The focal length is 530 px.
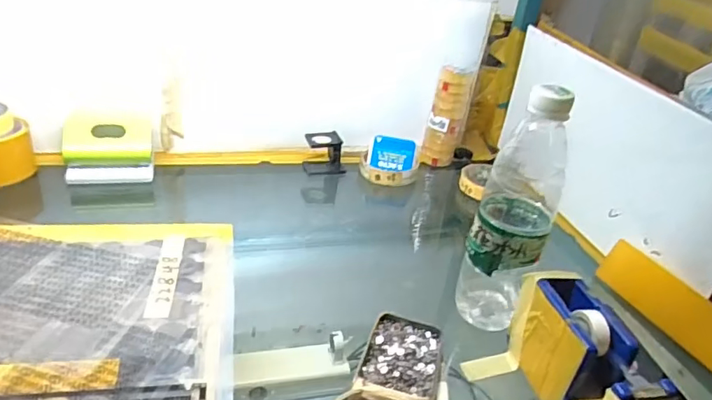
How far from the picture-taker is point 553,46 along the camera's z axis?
2.391ft

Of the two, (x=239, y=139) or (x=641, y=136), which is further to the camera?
(x=239, y=139)

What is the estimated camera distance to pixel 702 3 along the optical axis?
701mm

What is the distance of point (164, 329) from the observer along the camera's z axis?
0.442 meters

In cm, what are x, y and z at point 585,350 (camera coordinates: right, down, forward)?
(16.4, 10.8, 37.7)

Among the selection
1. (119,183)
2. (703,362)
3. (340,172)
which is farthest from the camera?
(340,172)

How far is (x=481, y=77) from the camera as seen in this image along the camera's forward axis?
88.9cm

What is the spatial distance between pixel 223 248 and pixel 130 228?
11.0 centimetres

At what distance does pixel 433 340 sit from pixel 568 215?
0.341 metres

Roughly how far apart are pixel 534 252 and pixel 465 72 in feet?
1.275

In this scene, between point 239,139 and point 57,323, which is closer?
point 57,323

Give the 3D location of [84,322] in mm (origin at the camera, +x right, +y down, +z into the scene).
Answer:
(-226, 102, 440)

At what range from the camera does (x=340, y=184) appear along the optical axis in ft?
2.590

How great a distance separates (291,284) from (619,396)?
522mm

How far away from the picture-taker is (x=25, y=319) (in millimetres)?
437

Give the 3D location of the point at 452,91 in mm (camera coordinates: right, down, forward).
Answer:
(141, -158, 771)

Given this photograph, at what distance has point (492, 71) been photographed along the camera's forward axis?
883 millimetres

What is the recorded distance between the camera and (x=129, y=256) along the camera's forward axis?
1.705ft

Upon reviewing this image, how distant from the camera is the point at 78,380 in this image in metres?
0.388

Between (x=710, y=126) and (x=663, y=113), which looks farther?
(x=663, y=113)

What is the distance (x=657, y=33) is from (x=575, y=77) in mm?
205

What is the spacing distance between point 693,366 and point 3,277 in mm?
661

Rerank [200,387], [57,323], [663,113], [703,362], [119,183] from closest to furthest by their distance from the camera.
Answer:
[200,387] → [57,323] → [703,362] → [663,113] → [119,183]
